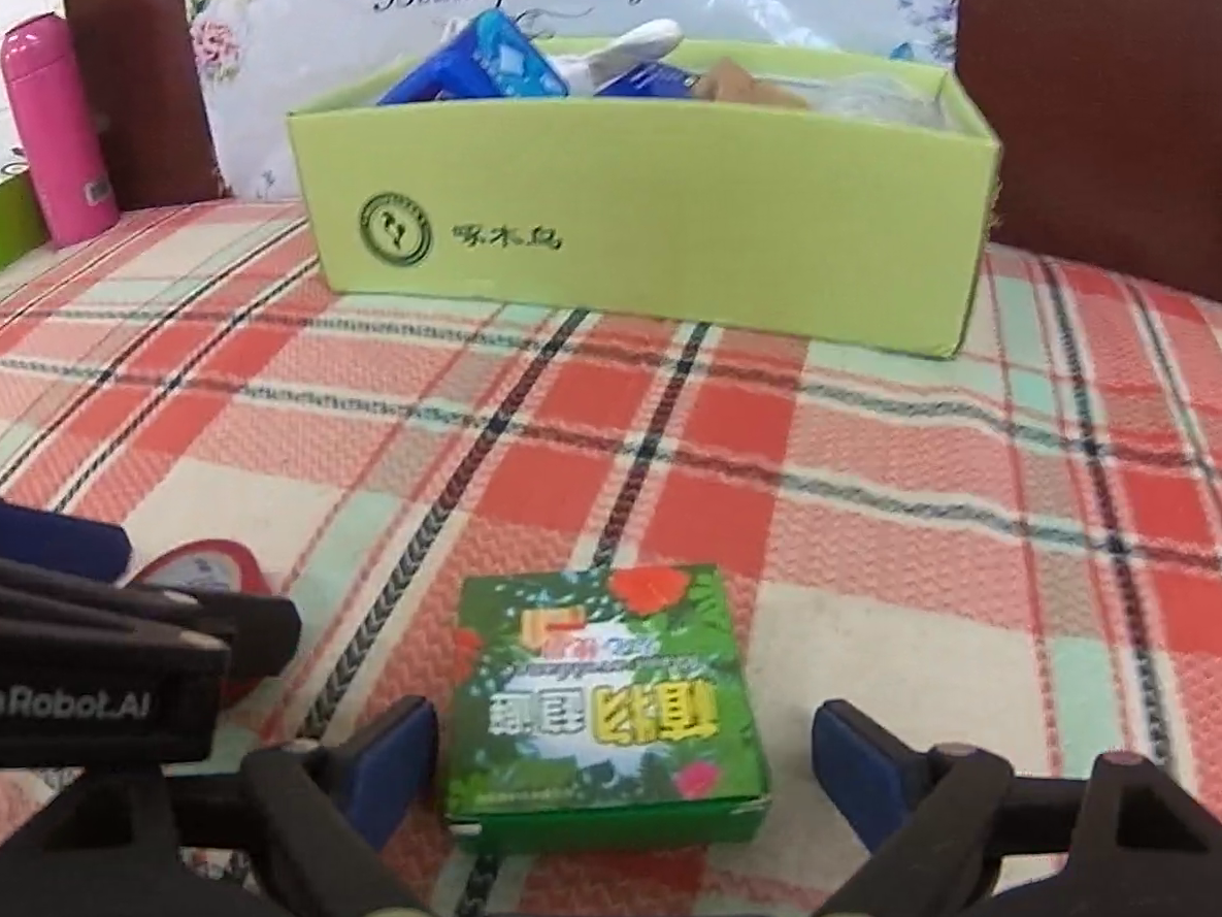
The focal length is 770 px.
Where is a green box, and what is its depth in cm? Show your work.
Location: (599, 727)
Opposite edges: (449, 720), (749, 701)
Size in the image = √((749 − 449)² + (720 − 701)²) = 301 px
Actual size ≈ 6.0 cm
Distance = focal length × actual size ÷ size in the image = 770 × 6.0 ÷ 301 = 15.3 cm
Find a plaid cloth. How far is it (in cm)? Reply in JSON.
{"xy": [1137, 522], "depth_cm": 21.0}
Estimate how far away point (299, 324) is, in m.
0.304
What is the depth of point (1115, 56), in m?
0.280
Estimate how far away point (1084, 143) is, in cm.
31.8
